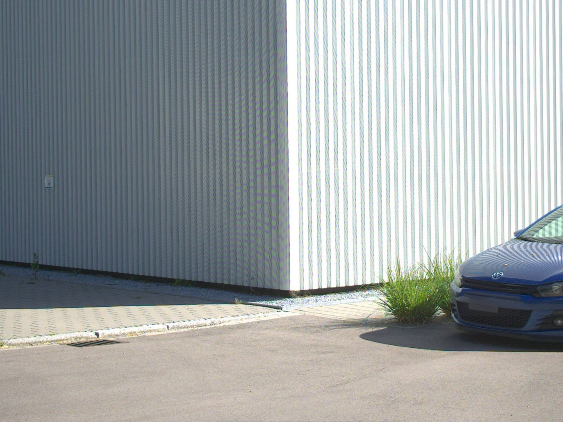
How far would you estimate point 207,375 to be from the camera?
9.89 metres

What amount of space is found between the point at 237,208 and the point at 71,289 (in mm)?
3309

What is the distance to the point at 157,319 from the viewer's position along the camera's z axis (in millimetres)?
13777

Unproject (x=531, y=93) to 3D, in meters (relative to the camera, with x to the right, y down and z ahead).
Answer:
(3.62, -1.69, 17.40)

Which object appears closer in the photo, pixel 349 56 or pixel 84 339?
pixel 84 339

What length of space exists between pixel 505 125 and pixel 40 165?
788cm

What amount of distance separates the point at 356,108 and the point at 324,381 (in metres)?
6.40

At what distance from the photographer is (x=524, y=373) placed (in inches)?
391

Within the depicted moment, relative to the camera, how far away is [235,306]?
1493 centimetres

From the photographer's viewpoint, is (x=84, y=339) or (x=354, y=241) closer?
(x=84, y=339)

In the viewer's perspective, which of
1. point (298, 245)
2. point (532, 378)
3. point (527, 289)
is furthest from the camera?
point (298, 245)

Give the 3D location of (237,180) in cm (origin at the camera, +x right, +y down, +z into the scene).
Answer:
(-57, -40, 1574)

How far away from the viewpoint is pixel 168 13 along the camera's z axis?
16.9 meters

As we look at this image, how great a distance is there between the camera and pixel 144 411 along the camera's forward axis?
8.05m

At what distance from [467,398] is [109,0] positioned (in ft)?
36.9

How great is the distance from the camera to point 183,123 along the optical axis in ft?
54.8

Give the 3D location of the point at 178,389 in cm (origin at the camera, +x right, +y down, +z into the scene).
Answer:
(-77, 133, 904)

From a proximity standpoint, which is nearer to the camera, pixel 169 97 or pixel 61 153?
pixel 169 97

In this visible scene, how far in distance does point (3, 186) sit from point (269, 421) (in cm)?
1448

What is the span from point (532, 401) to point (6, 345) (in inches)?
214

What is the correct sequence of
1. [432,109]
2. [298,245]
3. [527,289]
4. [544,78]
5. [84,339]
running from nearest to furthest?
[527,289] < [84,339] < [298,245] < [432,109] < [544,78]

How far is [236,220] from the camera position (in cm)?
1578

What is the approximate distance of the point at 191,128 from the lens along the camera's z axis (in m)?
16.5
